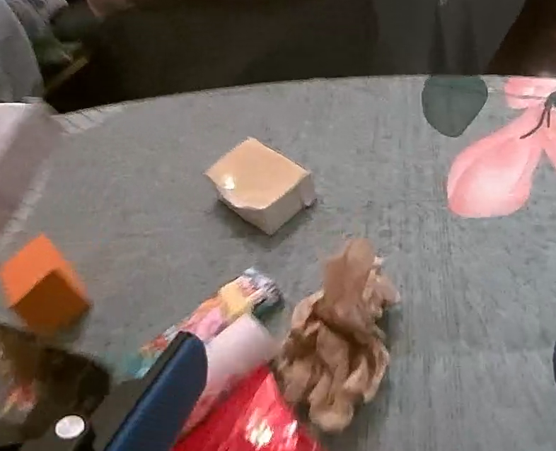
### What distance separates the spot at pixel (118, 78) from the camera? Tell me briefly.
78.2 cm, roughly.

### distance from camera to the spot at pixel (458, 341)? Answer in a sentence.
The camera is 16.0 cm from the spot at pixel (458, 341).

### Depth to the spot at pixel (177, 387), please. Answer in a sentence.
I'd estimate 9.7 cm.

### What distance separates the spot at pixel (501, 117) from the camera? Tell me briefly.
24.5 cm from the camera.

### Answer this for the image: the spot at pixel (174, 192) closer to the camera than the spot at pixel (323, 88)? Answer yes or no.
Yes.

